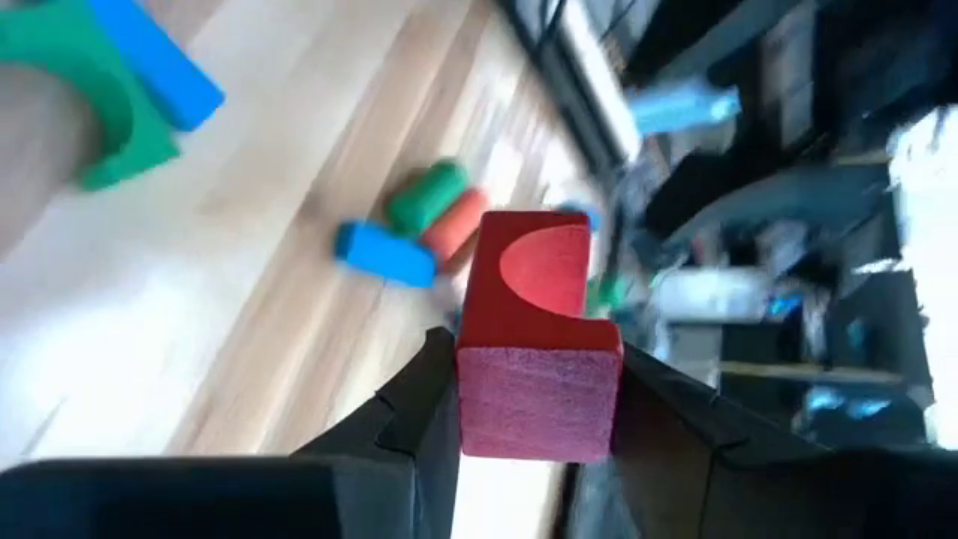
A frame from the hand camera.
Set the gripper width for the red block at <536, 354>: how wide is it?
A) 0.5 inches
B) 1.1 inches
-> B) 1.1 inches
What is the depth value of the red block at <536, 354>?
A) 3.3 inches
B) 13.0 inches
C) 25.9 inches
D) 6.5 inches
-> A) 3.3 inches
